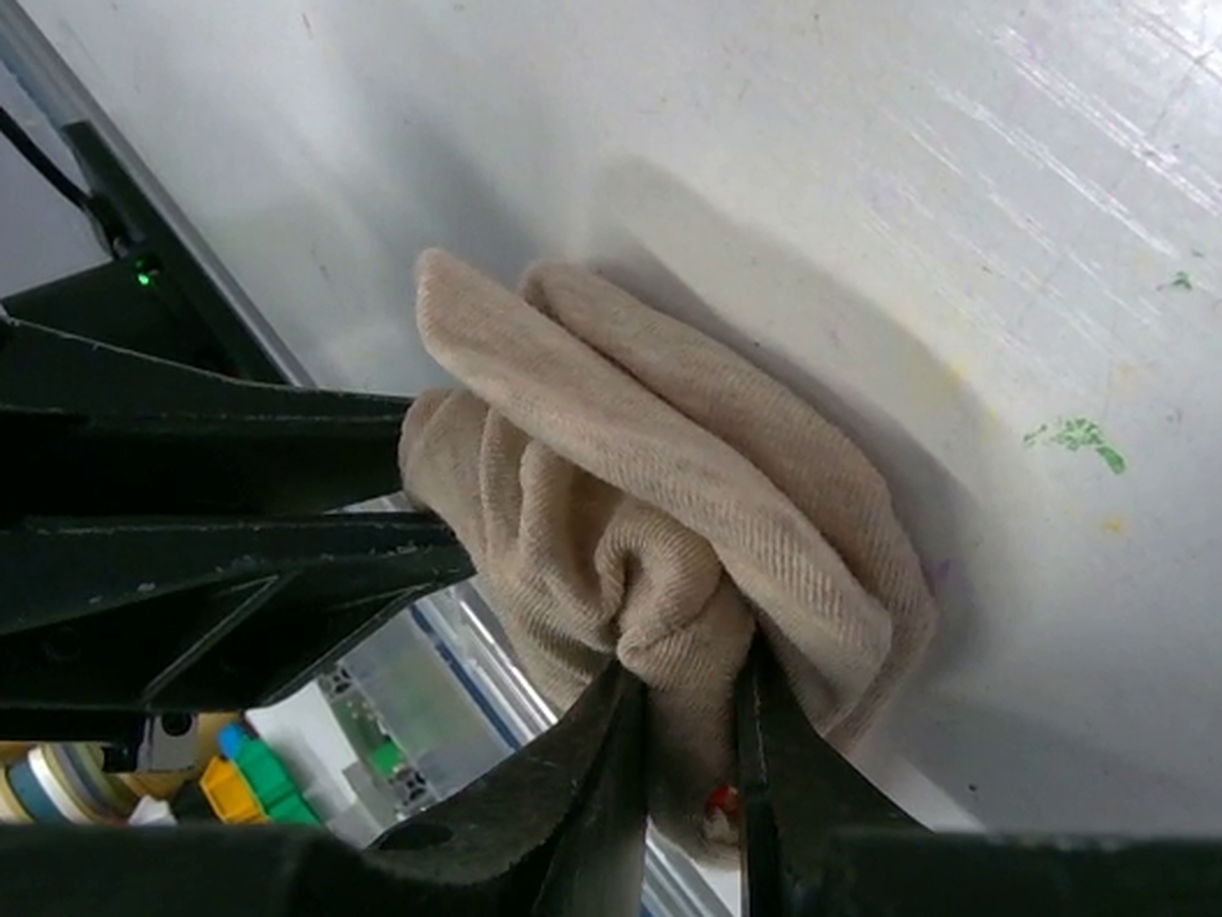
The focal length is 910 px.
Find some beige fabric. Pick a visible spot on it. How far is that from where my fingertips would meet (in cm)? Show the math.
Where the fingertips would meet: at (699, 663), depth ≈ 14.9 cm
Beige fabric: at (644, 496), depth ≈ 11.5 cm
Ahead = object depth − fingertip depth = 11.5 − 14.9 = -3.4 cm
Right of the fingertips ≈ -0.6 cm
Down from the fingertips ≈ -2.5 cm
Distance = √(ahead² + right² + down²) = √((-3.4)² + (-0.6)² + (-2.5)²) = 4.3 cm
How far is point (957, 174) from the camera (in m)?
0.08
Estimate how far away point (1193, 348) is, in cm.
7.2
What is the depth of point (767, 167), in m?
0.10
